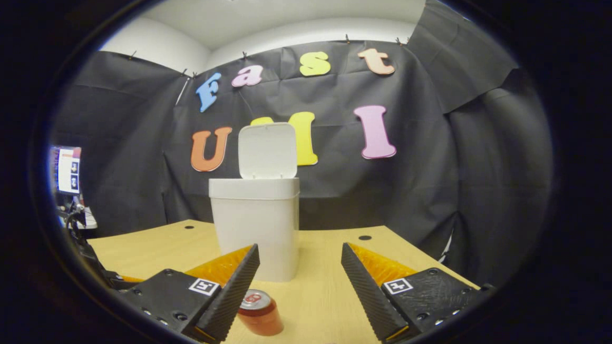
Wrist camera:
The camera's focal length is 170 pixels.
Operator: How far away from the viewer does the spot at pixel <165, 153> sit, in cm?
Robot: about 91.1cm
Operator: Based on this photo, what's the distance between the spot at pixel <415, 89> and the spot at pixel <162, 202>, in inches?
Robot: about 71.9in
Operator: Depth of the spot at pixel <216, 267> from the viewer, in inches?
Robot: about 3.5in
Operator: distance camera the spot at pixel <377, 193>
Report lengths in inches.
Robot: about 28.8in
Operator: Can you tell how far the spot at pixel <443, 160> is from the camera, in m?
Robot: about 0.633m
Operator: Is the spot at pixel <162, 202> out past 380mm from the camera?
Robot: yes
